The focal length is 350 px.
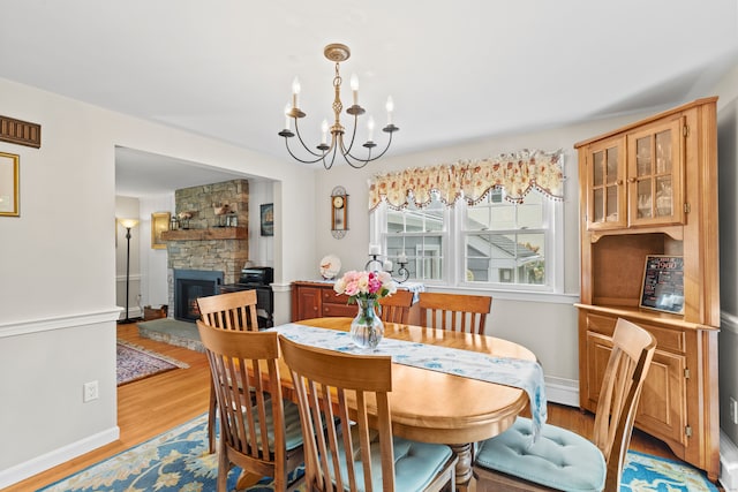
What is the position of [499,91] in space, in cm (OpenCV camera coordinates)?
(86, -102, 232)

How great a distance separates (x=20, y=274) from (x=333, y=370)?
2294 millimetres

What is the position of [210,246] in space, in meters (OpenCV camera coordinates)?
(-2.44, 0.00, 5.43)

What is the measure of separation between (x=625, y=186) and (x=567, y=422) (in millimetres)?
1800

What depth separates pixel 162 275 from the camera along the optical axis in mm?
6504

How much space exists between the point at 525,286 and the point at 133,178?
527cm

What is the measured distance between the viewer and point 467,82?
218 centimetres

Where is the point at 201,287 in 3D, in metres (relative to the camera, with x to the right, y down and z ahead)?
(-2.67, 0.66, 5.61)

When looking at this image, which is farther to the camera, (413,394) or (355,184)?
(355,184)

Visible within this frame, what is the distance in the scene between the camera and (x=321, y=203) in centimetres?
450

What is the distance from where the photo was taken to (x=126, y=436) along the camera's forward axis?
2.56 m

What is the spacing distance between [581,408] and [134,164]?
527cm

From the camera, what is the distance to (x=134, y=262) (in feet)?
21.9

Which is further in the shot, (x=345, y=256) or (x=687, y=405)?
(x=345, y=256)

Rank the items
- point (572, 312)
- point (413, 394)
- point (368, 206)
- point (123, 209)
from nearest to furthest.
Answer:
1. point (413, 394)
2. point (572, 312)
3. point (368, 206)
4. point (123, 209)

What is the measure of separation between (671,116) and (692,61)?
0.32m

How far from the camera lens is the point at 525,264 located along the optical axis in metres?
3.32

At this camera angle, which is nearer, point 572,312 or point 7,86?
point 7,86

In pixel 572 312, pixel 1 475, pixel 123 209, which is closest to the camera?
pixel 1 475

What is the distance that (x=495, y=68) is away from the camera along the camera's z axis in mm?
2018

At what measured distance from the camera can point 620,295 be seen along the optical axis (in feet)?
9.03

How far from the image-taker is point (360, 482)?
4.13ft

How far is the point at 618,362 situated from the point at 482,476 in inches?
29.6
